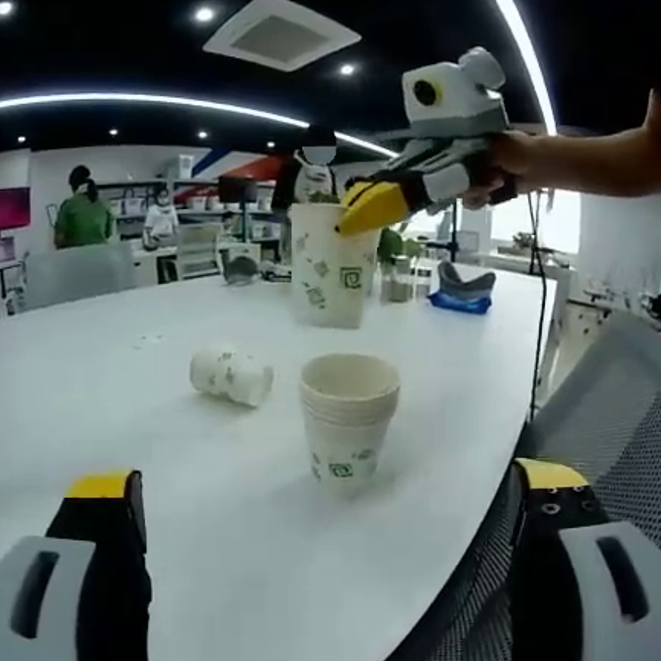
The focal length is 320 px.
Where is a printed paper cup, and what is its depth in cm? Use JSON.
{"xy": [330, 266], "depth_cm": 21.8}
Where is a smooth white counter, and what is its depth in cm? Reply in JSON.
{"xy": [135, 411], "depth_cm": 33.6}
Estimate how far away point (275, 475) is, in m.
0.261
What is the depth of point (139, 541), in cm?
6.4
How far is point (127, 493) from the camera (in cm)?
7.6
